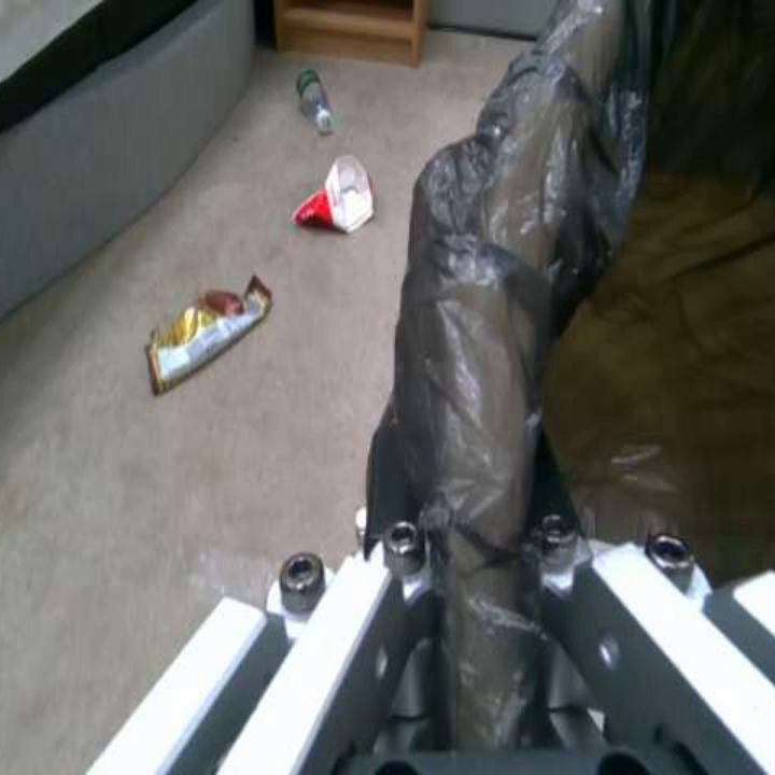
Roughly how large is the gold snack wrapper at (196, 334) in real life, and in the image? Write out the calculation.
Actual span: about 17.9 cm
Opposite edges: (149, 368), (264, 286)
Span in the image = sqrt((264 - 149)^2 + (368 - 286)^2) = 141 px
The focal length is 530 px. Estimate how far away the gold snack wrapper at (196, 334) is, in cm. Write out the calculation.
Distance = focal length * actual span / span in the image = 530 * 17.9 / 141 = 67.3 cm
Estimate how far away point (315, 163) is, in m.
1.039
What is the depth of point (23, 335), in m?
0.678
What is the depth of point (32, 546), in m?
0.499
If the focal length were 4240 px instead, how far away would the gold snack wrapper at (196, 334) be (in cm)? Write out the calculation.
Distance = focal length * actual span / span in the image = 4240 * 17.9 / 141 = 538.3 cm
